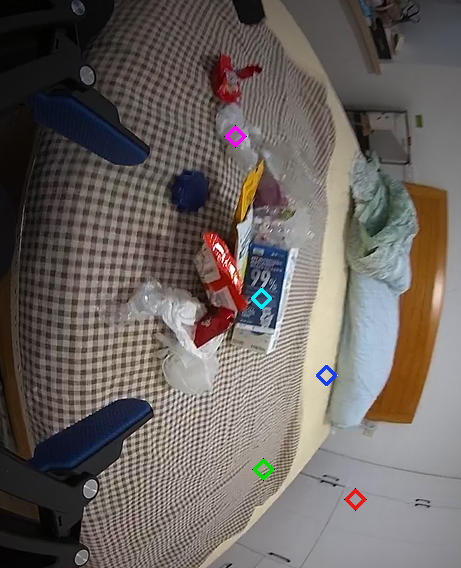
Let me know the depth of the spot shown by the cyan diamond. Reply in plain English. Looks like 16.2 in.
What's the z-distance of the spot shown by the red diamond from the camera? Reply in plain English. Somewhere near 52.6 in.
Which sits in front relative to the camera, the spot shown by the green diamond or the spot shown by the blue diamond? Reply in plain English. The spot shown by the green diamond is the nearer one.
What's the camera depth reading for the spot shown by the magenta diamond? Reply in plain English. That's 13.9 in.
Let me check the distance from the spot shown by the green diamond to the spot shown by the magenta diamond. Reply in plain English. ~34.6 in
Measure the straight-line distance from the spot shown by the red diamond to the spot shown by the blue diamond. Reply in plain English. It's about 42.6 in.
